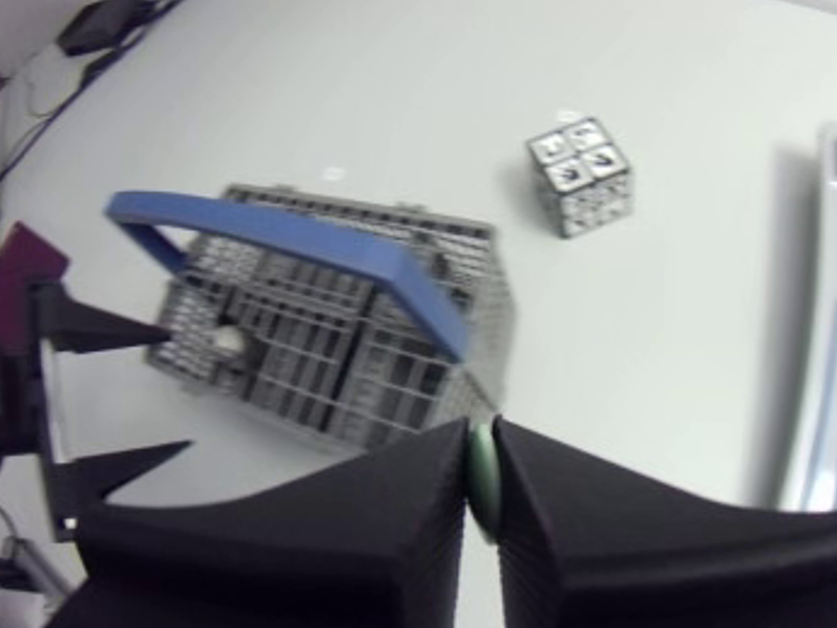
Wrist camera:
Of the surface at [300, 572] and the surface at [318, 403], the surface at [300, 572] is higher.
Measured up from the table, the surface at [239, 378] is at 117 mm.
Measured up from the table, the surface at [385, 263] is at 207 mm.
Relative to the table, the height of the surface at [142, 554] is 349 mm.
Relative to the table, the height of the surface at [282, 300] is 120 mm.
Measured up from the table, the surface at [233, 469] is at 0 mm.
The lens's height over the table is 384 mm.
